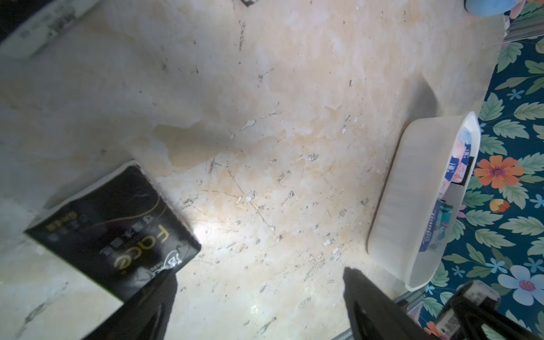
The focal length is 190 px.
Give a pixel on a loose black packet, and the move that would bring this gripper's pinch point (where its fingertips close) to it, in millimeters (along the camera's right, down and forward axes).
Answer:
[112, 224], offset (-71, -27, -6)

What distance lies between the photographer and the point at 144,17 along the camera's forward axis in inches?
3.89

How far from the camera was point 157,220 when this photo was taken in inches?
3.95

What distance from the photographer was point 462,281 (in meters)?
0.58

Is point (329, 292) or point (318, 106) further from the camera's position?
point (329, 292)

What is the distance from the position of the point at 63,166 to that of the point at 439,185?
340 mm

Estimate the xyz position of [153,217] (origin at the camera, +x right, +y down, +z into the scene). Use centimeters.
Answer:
(-5.7, 2.3, 9.9)

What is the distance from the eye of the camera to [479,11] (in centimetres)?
31.5

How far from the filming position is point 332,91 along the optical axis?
0.19 m

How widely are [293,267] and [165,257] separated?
5.76 inches

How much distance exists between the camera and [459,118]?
24.1 centimetres

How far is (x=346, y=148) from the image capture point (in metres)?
0.22

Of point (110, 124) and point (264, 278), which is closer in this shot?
point (110, 124)

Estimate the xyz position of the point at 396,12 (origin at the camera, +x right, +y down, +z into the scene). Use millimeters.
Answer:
(155, -173, 221)

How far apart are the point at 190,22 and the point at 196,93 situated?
37mm

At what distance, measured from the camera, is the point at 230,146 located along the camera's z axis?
14.0cm

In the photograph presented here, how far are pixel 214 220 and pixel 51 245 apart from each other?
0.08 metres

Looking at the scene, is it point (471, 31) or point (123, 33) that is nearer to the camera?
point (123, 33)
